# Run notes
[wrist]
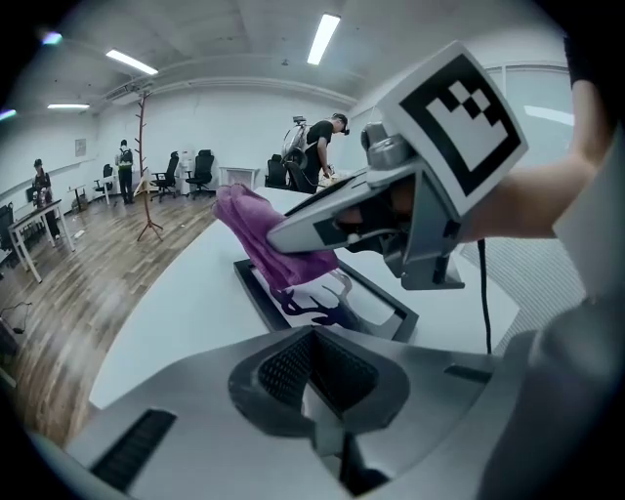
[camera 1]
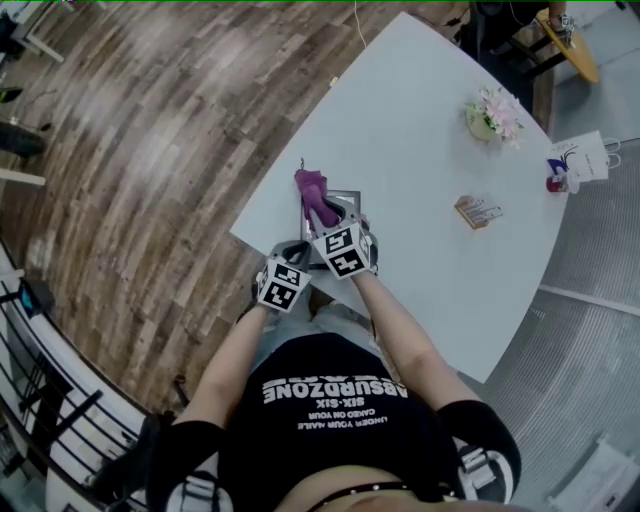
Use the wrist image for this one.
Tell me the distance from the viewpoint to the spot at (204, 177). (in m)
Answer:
3.062 m.
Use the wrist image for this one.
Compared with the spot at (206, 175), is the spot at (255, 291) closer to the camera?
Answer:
Yes.
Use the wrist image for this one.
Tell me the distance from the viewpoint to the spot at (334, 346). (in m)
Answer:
0.062 m.
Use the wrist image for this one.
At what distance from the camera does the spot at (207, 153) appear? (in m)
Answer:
2.880 m.
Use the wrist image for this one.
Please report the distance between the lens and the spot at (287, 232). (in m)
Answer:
0.125 m.
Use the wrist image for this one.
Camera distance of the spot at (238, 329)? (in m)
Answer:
0.122 m.
